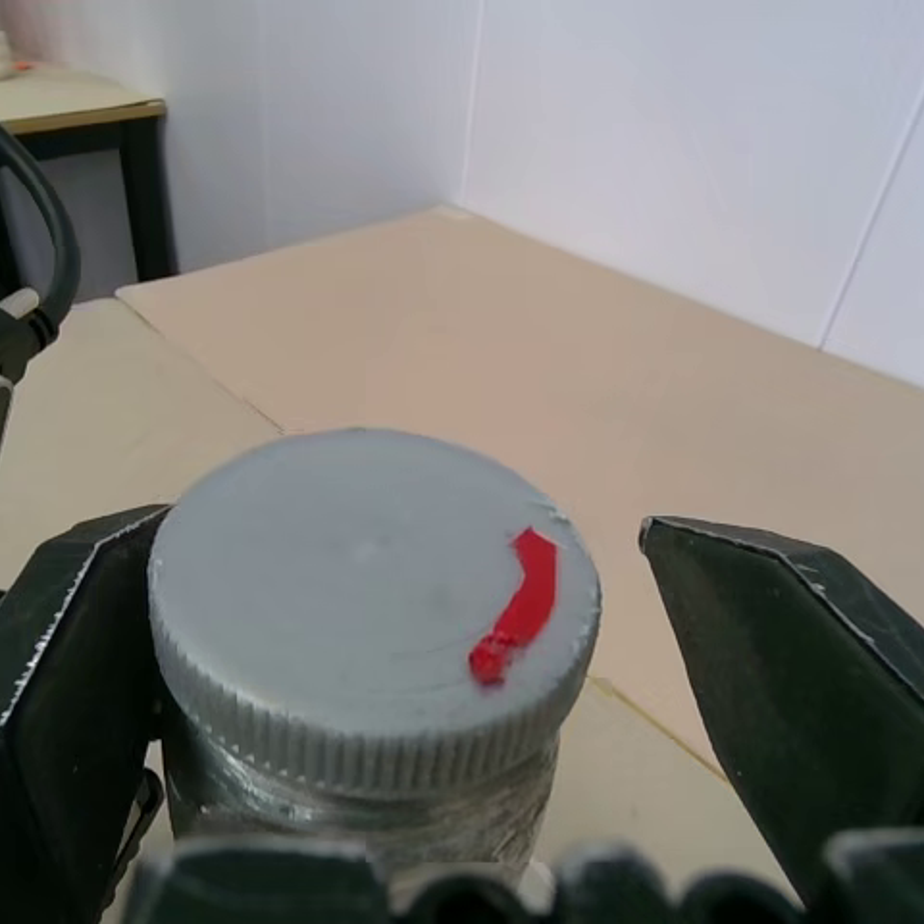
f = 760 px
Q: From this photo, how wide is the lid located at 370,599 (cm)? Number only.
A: 4.4
